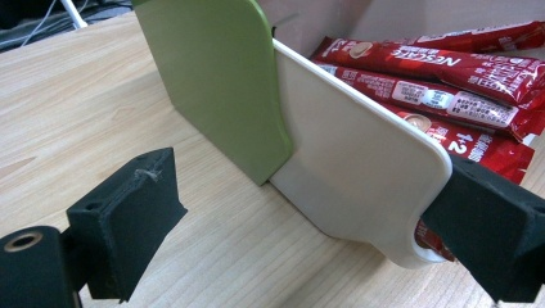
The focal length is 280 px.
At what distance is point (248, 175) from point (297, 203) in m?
0.043

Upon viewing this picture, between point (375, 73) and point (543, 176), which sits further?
point (543, 176)

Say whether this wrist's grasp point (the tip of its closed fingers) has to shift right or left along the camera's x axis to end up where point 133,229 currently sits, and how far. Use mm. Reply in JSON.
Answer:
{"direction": "left", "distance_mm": 44}

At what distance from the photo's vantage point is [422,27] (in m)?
0.184

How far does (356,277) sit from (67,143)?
0.799ft

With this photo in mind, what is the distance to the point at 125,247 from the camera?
0.066m

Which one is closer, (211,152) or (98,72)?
(211,152)

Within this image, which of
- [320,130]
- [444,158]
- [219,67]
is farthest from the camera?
[219,67]

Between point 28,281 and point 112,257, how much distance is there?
0.015 meters

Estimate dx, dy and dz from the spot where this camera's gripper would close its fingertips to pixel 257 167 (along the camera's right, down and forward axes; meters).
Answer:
(-0.019, 0.001, 0.067)

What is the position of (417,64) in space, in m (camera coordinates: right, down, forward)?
(0.083, -0.051, 0.158)

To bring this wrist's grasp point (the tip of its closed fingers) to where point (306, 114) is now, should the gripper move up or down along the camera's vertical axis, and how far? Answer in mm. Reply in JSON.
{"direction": "up", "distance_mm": 23}

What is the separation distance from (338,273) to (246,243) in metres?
0.058

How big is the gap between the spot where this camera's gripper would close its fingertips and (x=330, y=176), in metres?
0.023

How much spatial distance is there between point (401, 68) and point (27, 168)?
0.914 ft

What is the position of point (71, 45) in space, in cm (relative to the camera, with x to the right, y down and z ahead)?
(-23.7, -12.8, 32.6)

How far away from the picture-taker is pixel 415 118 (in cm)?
15.0

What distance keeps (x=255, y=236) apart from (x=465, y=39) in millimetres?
173

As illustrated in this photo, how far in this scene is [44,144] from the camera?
230 millimetres

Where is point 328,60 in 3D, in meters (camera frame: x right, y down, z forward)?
(0.041, -0.070, 0.207)

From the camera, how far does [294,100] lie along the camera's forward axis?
117 mm

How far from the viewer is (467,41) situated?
6.35 inches

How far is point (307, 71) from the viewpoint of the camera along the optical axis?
9.0 centimetres

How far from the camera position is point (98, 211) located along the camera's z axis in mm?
59

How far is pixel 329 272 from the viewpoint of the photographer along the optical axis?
16.1cm

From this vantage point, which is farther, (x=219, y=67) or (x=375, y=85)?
(x=375, y=85)

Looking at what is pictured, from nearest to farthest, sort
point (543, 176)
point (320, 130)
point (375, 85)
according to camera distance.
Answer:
point (320, 130) → point (375, 85) → point (543, 176)
